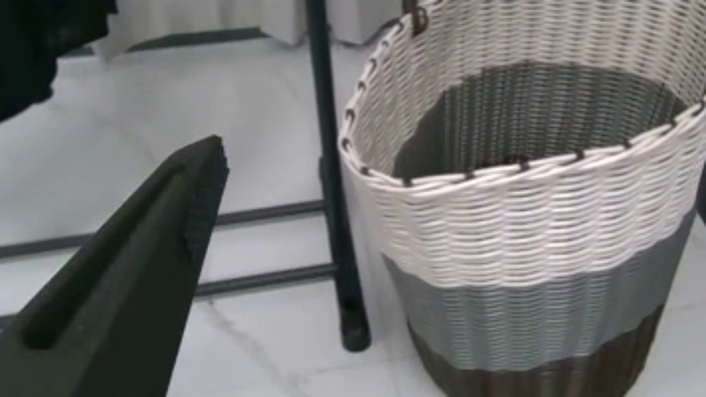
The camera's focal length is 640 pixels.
What's the camera's distance to the surface at column 264, row 200? The photo places the surface at column 264, row 200 at a depth of 44.0 in.
Roughly how far is the surface at column 26, row 0 from the surface at column 252, row 83 in the actual scene? Going straight from the surface at column 26, row 0 to the surface at column 252, row 83 covers 26.7 in.
If I drew a straight line from the surface at column 119, row 162 to the surface at column 368, row 364, how long would it be? Taking depth into account, the surface at column 119, row 162 and the surface at column 368, row 364 are 25.3 in apart.
What's the camera's distance to the surface at column 119, row 162? Measured from the camera, the surface at column 119, row 162 is 48.3 in away.
Could you estimate how far the surface at column 26, row 255 is from the camera? In camera coordinates, the surface at column 26, row 255 has a depth of 41.4 in.
Tell me how far into the scene the surface at column 368, row 364 sits, measured from the camera. The z-distance from the camera to the surface at column 368, row 364 is 34.4 in.
How far does the camera sit from the surface at column 26, row 0? The camera is separated from the surface at column 26, row 0 by 28.4 in.
